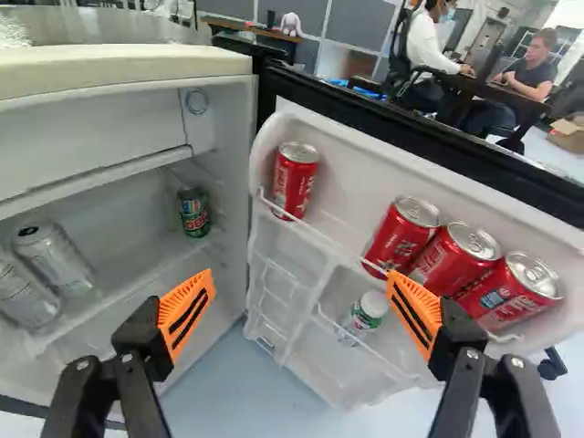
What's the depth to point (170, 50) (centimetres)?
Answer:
21.6cm
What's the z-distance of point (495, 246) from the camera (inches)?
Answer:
8.7in
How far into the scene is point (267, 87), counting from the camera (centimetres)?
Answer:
29.7cm
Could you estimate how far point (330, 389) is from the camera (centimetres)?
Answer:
68.4cm
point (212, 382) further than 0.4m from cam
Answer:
Yes
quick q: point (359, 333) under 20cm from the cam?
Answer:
No
